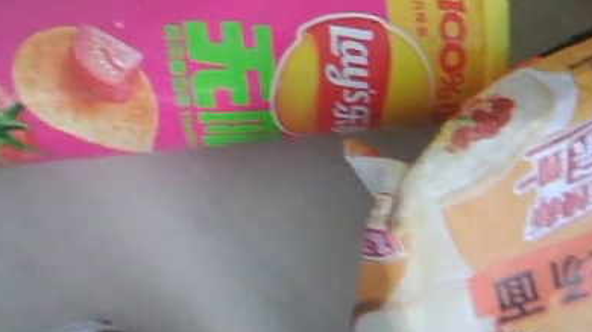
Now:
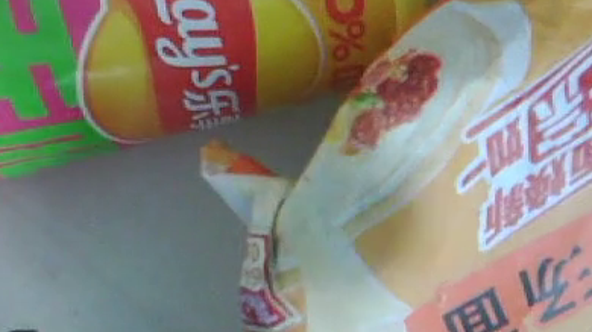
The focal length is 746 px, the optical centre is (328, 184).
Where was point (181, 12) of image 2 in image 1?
[346, 50]
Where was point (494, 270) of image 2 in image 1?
[533, 257]
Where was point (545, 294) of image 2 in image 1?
[568, 282]
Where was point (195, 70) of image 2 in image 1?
[346, 89]
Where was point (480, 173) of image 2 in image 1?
[532, 183]
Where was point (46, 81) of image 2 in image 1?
[254, 81]
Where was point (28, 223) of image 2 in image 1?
[191, 190]
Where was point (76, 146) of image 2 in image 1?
[258, 130]
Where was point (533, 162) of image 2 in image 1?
[568, 183]
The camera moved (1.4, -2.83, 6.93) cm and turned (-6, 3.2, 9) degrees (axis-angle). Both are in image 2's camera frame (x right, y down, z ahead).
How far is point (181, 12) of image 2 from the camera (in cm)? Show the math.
Same point in image 1: (346, 50)
Lens distortion: small
Without the rotation = (346, 50) rotated by (6, -3.2, -9) degrees = (276, -30)
Parallax in x = 276 − 181 = 95 px
Pixels from centre = 276 − 328 = -52 px
Depth = (focal length × move right − pixels from centre × move ahead) / parallax = (746 × 1.4 − (-52) × 6.93) / 95 = (1044.4 − (-360.36)) / 95 = 1404.76 / 95 = 14.8 cm
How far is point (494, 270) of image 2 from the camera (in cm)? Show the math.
Same point in image 1: (533, 257)
Lens distortion: small
Without the rotation = (533, 257) rotated by (6, -3.2, -9) degrees = (491, 149)
Parallax in y = 149 − 270 = -121 px
Pixels from centre = 149 − 184 = -35 px
Depth = (focal length × move down − pixels from centre × move ahead) / parallax = (746 × (-2.83) − (-35) × 6.93) / (-121) = (-2111.18 − (-242.55)) / (-121) = -1868.63 / (-121) = 15.4 cm
